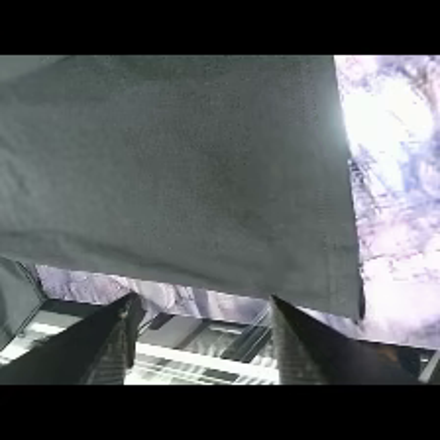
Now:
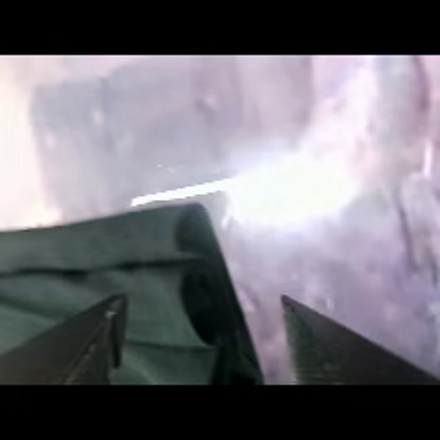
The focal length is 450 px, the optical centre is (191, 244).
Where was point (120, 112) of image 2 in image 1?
out of view
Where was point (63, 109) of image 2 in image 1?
out of view
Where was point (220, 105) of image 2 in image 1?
out of view
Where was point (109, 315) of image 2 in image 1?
on the gripper
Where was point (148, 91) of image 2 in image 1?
out of view
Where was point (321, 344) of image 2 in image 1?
on the gripper
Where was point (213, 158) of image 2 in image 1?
out of view
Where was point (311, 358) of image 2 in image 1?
on the gripper
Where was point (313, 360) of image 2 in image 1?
on the gripper
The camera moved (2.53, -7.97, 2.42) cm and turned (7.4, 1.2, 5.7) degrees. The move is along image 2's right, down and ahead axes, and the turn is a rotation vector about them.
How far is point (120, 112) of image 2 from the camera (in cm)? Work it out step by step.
Match in image 1: out of view, so can't triangulate
Depth by eye ≈ 25.5 cm
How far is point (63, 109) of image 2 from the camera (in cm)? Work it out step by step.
Match in image 1: out of view, so can't triangulate
Depth by eye ≈ 27.4 cm
